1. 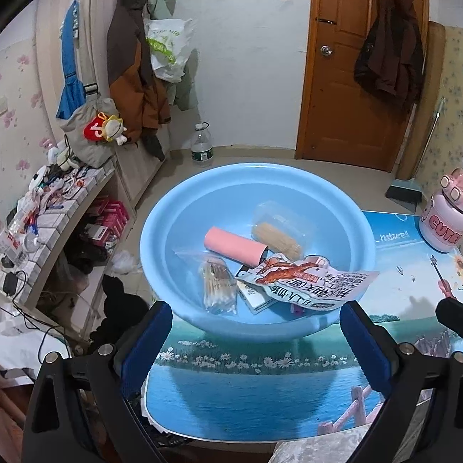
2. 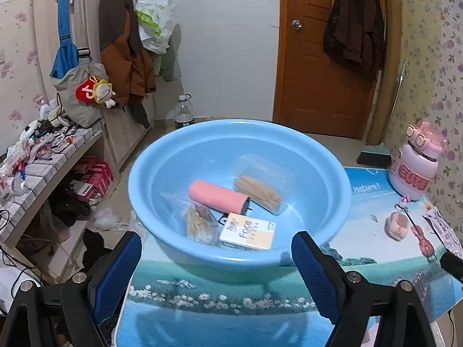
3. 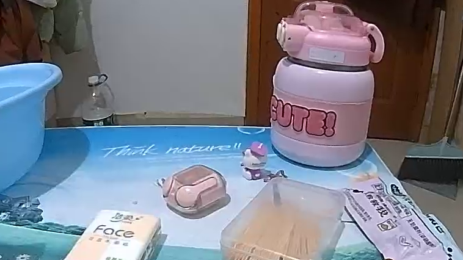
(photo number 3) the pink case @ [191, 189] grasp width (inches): 2.0
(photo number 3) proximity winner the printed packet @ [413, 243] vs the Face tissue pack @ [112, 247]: Face tissue pack
